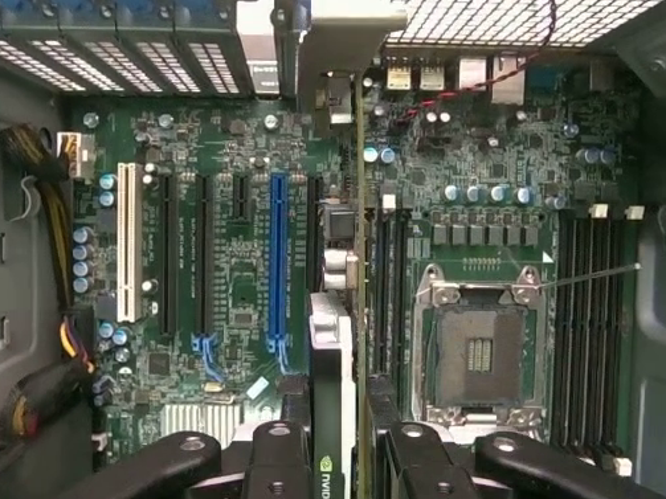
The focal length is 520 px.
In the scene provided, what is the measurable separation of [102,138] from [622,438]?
1.126ft

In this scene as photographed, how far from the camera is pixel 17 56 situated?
20.2 centimetres

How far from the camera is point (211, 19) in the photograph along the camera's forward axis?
0.177 meters

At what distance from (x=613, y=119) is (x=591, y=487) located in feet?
0.880

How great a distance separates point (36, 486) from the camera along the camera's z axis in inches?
8.52

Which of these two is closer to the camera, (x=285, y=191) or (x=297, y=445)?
(x=297, y=445)

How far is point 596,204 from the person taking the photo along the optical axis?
11.24 inches

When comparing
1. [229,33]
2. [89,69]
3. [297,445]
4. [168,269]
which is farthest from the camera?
[168,269]

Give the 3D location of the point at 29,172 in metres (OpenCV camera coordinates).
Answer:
(-0.134, -0.034, 0.220)

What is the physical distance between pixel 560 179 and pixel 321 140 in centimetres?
13.8

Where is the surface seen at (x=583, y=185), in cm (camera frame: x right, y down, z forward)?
(14.1, -3.6, 30.0)

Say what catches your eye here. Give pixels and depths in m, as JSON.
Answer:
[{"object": "gpu", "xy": [330, 436], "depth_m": 0.135}]

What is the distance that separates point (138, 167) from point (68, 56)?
0.078 m

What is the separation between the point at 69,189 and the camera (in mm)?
279

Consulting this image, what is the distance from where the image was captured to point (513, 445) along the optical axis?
0.103 m

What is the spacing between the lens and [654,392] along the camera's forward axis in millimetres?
298

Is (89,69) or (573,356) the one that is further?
(573,356)

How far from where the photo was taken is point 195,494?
0.093 m
